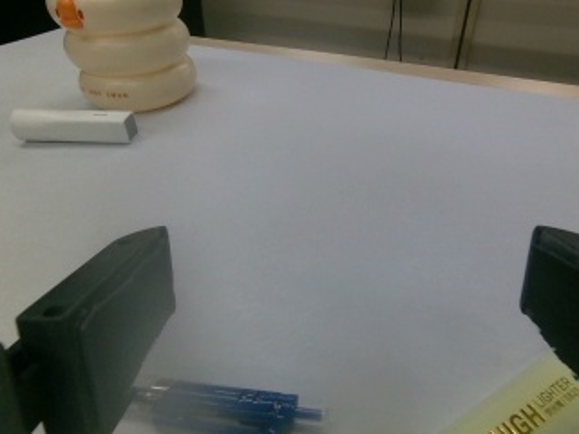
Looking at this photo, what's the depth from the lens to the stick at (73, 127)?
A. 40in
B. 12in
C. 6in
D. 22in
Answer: B
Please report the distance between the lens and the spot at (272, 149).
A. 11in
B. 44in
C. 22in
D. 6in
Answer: A
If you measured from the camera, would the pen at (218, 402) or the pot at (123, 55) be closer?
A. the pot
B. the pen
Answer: B
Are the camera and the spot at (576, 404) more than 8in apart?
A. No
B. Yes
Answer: A
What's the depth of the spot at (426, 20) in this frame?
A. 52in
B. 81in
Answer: A
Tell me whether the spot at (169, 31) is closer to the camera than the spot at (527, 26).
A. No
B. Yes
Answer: B
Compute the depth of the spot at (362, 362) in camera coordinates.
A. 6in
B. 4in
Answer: A
